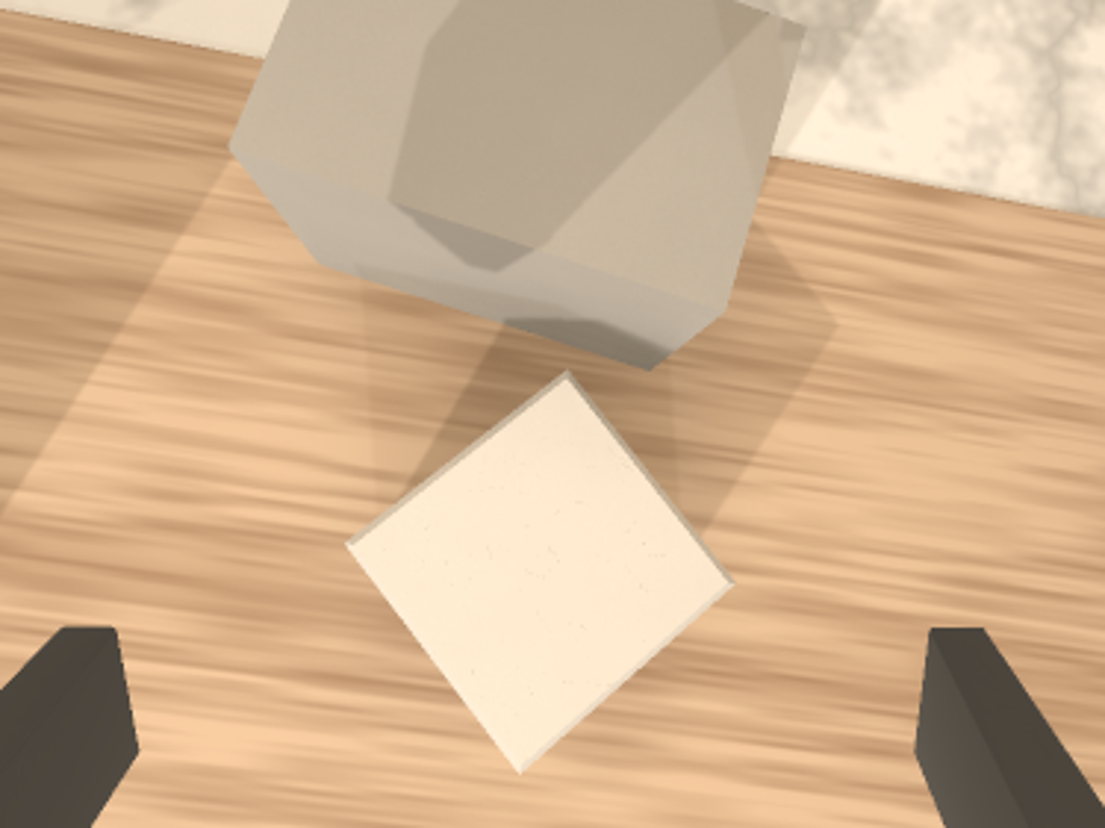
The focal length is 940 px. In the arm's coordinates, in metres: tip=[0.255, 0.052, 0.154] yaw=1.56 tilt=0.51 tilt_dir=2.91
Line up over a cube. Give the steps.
Cube: at (540, 570)
Spot straight below the gripper: (514, 616)
Gap right in the picture: about 0.005 m
Gap up in the picture: about 0.008 m
Picture right, in the arm's axes = (cos(yaw), sin(yaw)) = (cos(1.56), sin(1.56)) = (0.011, 1.000)
Picture up, in the arm's axes = (-sin(yaw), cos(yaw)) = (-1.000, 0.011)
Move = gap right * picture right + gap up * picture up = 0.005 * (0.011, 1.000) + 0.008 * (-1.000, 0.011) = (-0.008, 0.005) m
Goal = tip + move = (0.255, 0.052) + (-0.008, 0.005) = (0.247, 0.057) m
Distance to move = sqrt((-0.008)^2 + 0.005^2) = 0.009 m
Lined up already (within 0.02 m)? 0.009 < 0.02, so yes
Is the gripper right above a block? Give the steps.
Block: at (517, 122)
Spot straight below the gripper: (514, 616)
Gap right in the picture: about -0.002 m
Gap up in the picture: about 0.085 m
Picture right, in the arm's axes = (cos(yaw), sin(yaw)) = (cos(1.56), sin(1.56)) = (0.011, 1.000)
Picture up, in the arm's axes = (-sin(yaw), cos(yaw)) = (-1.000, 0.011)
Move = gap right * picture right + gap up * picture up = -0.002 * (0.011, 1.000) + 0.085 * (-1.000, 0.011) = (-0.085, -0.001) m
Goal = tip + move = (0.255, 0.052) + (-0.085, -0.001) = (0.170, 0.051) m
Distance to move = sqrt((-0.085)^2 + (-0.001)^2) = 0.085 m
Lined up (within 0.02 m)? 0.085 >= 0.02, so no
